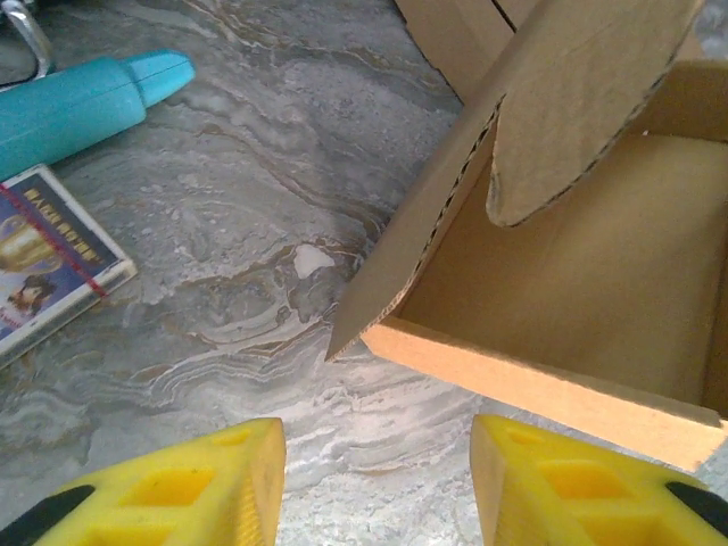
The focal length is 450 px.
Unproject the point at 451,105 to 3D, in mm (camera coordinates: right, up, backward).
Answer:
(57, 118, -311)

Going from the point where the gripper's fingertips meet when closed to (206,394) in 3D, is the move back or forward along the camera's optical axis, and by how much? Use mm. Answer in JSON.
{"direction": "forward", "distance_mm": 112}

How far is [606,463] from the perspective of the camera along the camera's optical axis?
2.69 inches

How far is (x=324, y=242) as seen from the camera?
248mm

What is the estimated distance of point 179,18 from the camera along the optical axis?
0.26 m

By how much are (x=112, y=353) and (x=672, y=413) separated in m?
0.22

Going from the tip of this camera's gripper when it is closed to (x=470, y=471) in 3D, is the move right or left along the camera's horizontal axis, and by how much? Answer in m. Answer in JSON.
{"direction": "right", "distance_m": 0.052}

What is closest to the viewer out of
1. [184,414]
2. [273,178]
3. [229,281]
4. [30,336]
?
[30,336]

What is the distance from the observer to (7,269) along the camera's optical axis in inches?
6.99

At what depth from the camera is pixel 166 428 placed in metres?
0.20

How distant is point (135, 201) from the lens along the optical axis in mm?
221

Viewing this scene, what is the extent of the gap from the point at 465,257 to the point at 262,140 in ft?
0.44

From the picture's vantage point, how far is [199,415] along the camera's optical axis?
7.93 inches

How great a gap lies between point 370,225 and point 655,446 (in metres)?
0.17

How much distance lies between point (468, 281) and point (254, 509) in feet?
0.65

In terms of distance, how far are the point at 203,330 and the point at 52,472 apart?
80 mm

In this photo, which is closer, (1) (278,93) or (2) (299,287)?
(2) (299,287)

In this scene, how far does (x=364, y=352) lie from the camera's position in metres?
0.24

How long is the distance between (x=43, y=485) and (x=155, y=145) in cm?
16.3

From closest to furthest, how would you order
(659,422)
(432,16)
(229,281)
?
(659,422), (229,281), (432,16)

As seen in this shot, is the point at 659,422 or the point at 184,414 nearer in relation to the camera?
the point at 659,422

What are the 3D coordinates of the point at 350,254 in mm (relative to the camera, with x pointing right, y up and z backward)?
(-10, 11, -251)

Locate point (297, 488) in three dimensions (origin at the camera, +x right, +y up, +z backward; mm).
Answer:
(-33, -100, -206)

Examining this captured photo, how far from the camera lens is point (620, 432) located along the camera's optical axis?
0.506 feet

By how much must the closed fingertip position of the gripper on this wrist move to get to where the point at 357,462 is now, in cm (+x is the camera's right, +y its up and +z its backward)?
(-0.7, -5.8, -12.5)

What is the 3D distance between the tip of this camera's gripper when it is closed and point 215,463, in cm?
3.4

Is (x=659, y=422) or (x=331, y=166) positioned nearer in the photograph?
(x=659, y=422)
